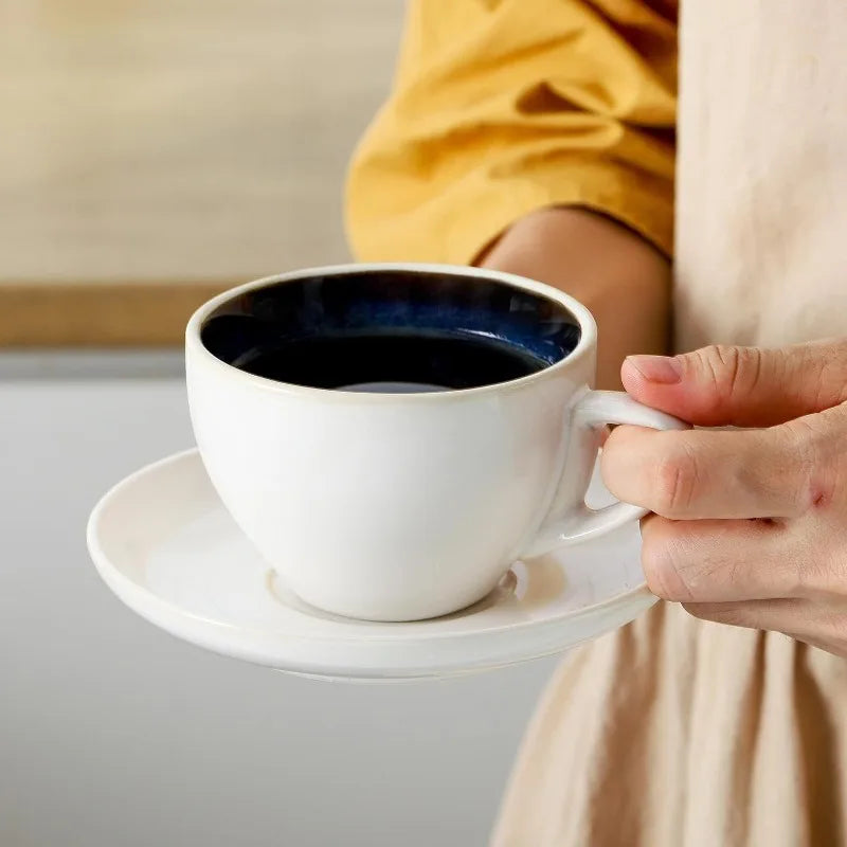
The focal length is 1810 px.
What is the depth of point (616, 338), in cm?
57.5
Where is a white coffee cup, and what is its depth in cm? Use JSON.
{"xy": [402, 450], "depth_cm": 40.5}
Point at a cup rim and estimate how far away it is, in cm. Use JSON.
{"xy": [414, 268], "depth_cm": 46.3}
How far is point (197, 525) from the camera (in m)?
0.479
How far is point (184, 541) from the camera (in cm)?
46.7
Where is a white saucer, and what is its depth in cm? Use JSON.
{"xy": [295, 636], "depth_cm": 40.5}
